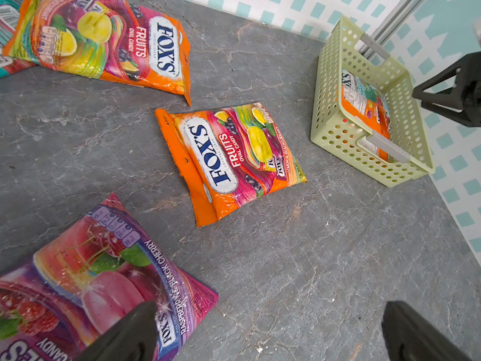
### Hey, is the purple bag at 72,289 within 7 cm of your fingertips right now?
No

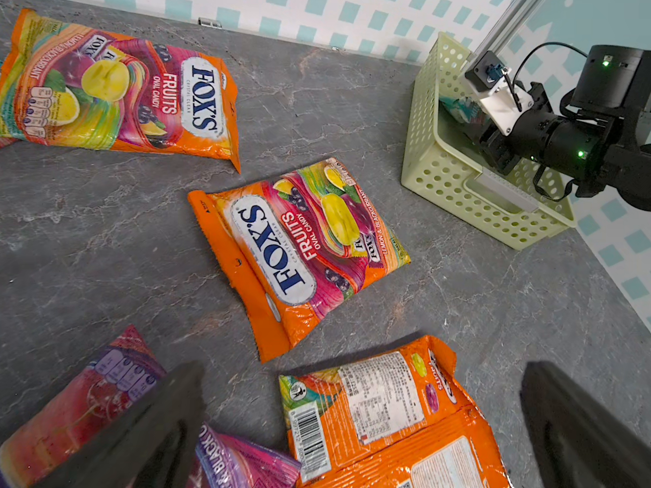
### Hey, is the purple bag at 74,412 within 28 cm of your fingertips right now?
Yes

